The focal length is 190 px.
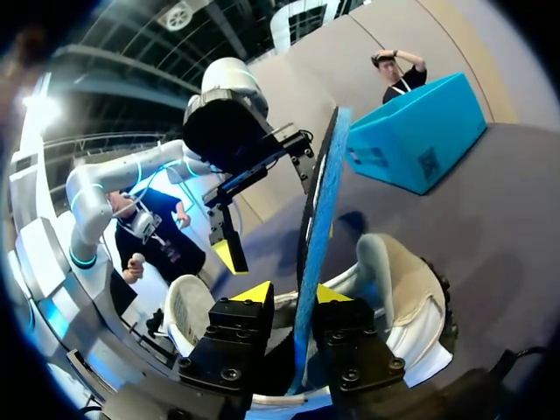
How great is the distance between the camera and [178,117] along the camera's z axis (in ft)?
13.891

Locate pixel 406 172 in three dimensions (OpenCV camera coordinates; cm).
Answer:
(19.5, -7.3, 26.8)

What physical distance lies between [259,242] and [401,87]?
153.4cm

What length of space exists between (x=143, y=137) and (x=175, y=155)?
227.90 inches

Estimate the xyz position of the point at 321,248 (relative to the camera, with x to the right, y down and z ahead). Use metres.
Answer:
(0.011, 0.013, 0.071)

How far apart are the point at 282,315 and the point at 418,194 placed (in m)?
0.287

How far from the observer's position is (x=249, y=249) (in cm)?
66.9

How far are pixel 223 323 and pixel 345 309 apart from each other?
0.058 meters

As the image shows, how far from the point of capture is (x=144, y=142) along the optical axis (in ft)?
13.234

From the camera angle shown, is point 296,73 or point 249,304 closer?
point 249,304

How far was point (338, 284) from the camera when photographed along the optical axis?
126 mm

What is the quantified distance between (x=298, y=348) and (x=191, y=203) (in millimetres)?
2054

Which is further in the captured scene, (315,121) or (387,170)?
(315,121)

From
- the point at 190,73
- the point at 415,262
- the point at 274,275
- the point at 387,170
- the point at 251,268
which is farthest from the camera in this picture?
the point at 190,73

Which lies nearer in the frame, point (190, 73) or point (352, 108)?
point (352, 108)

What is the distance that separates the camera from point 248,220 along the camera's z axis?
2.053 metres

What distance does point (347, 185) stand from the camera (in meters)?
0.537

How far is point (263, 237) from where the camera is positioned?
2.241 ft

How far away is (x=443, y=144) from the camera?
8.75 inches

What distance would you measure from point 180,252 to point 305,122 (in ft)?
4.724

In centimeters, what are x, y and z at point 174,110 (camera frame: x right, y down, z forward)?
(-355.7, -315.2, 405.1)

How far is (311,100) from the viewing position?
4.758ft

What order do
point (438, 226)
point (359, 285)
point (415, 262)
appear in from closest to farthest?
point (415, 262)
point (359, 285)
point (438, 226)
